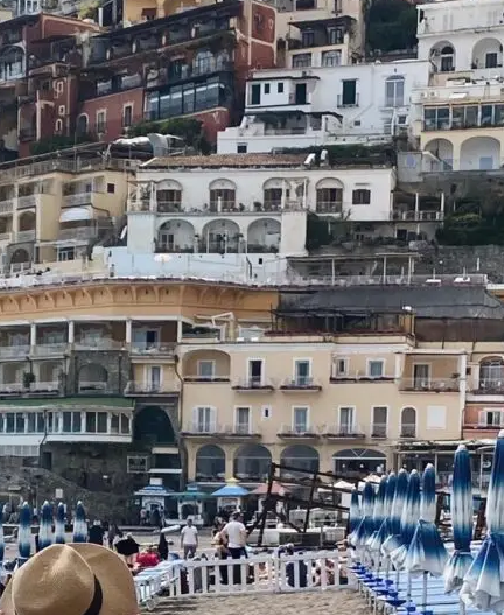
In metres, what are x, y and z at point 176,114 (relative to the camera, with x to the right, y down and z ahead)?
(-3.45, -8.84, 71.54)

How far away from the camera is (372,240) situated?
58.8m

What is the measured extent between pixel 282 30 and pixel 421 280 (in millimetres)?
23287

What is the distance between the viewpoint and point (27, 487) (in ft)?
162

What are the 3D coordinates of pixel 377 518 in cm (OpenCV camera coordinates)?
(204, 344, 2521)

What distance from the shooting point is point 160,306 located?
2119 inches

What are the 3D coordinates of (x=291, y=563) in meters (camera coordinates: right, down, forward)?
(0.69, 4.49, 27.20)

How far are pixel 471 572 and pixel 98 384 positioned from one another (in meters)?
42.0

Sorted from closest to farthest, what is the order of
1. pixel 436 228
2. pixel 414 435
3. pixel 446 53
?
pixel 414 435 → pixel 436 228 → pixel 446 53

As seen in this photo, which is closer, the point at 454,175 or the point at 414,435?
the point at 414,435

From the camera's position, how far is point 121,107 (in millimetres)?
73720

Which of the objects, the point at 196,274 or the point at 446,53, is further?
the point at 446,53

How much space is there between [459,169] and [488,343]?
41.9 ft

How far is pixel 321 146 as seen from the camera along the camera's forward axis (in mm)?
64763

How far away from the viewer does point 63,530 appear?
1198 inches

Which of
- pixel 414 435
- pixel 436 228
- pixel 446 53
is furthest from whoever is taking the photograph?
pixel 446 53

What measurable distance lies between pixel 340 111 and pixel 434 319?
18.8m

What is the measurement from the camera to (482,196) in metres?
60.8

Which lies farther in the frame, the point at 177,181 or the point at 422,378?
the point at 177,181

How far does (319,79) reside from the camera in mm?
68818

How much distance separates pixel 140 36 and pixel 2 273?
54.4 ft

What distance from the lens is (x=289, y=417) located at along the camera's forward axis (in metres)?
50.6

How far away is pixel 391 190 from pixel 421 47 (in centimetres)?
1251
